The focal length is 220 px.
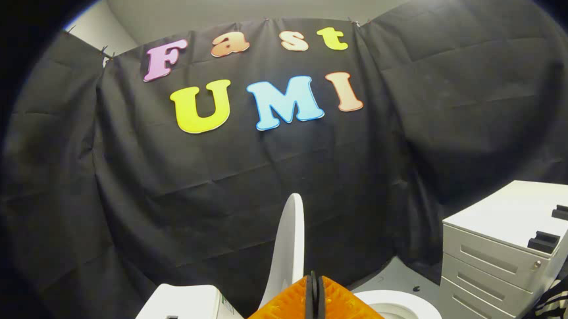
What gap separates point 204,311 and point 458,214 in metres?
0.744

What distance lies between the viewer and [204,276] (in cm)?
89.7

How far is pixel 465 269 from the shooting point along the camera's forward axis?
36.3cm

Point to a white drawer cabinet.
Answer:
(507,257)

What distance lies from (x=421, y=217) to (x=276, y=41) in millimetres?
1541

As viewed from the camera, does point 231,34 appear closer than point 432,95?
No

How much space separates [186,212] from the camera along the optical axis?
0.943m

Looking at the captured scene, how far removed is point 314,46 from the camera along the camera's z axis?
4.016 feet

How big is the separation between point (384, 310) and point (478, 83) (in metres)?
1.211

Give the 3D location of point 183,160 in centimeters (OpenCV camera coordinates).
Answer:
(-49.5, -1.1, 98.0)

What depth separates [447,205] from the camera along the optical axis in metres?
0.927

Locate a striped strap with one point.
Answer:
[556,304]

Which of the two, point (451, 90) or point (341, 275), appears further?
point (341, 275)

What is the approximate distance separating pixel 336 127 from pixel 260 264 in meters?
0.918

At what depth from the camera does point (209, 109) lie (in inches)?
41.26

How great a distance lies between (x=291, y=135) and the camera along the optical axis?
109.0 cm

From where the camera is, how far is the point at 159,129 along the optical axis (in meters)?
0.969

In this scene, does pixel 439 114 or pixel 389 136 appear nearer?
pixel 439 114

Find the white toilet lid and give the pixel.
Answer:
(289, 245)

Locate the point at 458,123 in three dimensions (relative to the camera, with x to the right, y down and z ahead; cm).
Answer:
(86.3, -25.0, 82.4)
